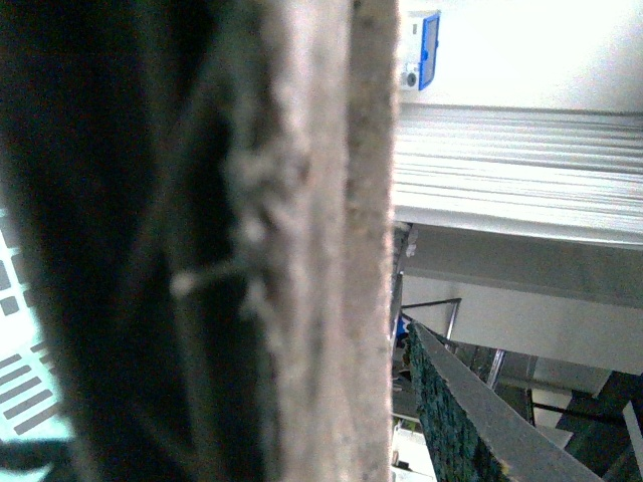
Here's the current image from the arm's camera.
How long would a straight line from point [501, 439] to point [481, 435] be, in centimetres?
Best guess: 0.3 cm.

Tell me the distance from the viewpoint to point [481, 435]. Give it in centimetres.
It's 6.6 cm away.

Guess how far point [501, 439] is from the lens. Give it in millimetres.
That's 65 mm.

